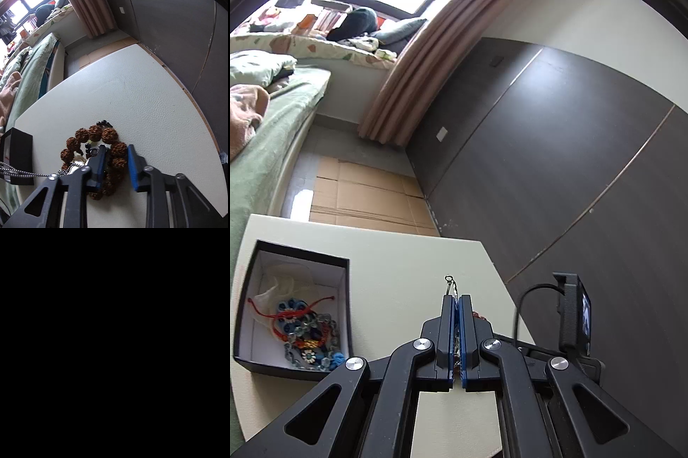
### Depth reading at the open black box seen at (293, 310)?
5.9 in

### Which of the cream table seen at (397, 261) or the surface at (375, 338) is the shorter distance from the camera?
The surface at (375, 338)

### Which of these two is further from the camera: the surface at (577, 130), the surface at (401, 225)?
The surface at (401, 225)

### How far is the dark panelled wall seen at (594, 158) from where the picture was taken?
23.7 in

### Now find how far the cream table seen at (397, 261) is from the surface at (435, 172).
42.3 in

### How far away from the viewer does the surface at (336, 257) sit?
7.3 in

